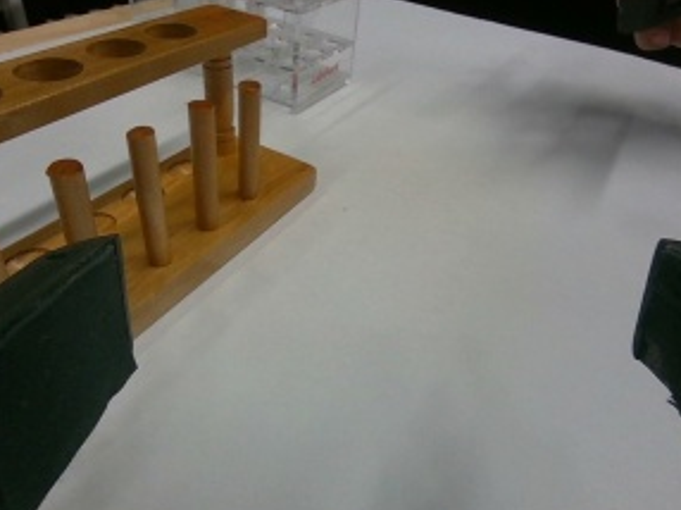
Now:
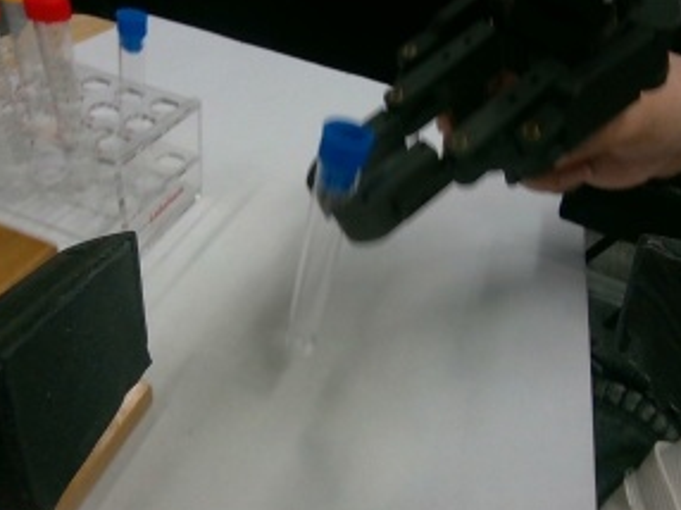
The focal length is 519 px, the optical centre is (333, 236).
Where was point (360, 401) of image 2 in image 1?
[491, 211]
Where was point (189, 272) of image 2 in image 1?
[341, 124]
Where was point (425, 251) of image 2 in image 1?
[552, 130]
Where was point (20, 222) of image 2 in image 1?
hidden
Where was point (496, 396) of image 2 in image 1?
[621, 225]
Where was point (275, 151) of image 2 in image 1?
[412, 61]
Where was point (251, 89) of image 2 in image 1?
[390, 23]
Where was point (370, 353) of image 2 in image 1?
[500, 185]
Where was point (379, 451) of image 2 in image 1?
[508, 241]
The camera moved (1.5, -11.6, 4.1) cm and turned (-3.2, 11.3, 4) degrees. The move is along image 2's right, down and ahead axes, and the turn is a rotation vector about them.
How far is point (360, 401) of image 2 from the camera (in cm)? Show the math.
Same point in image 1: (491, 211)
Lens distortion: small
Corrected for the turn = (491, 211) rotated by (3.2, -11.3, -4) degrees = (382, 176)
Parallax in y = 176 - 401 = -225 px
Pixels from centre = 176 - 236 = -60 px
Depth = (focal length * move down - pixels from centre * move ahead) / parallax = (519 * (-11.6) - (-60) * 4.1) / (-225) = (-6020.4 - (-246)) / (-225) = -5774.4 / (-225) = 25.7 cm
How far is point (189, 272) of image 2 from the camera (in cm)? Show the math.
Same point in image 1: (341, 124)
Lens distortion: small
Corrected for the turn = (341, 124) rotated by (3.2, -11.3, -4) degrees = (228, 94)
Parallax in y = 94 - 272 = -178 px
Pixels from centre = 94 - 236 = -142 px
Depth = (focal length * move down - pixels from centre * move ahead) / parallax = (519 * (-11.6) - (-142) * 4.1) / (-178) = (-6020.4 - (-582.2)) / (-178) = -5438.2 / (-178) = 30.6 cm
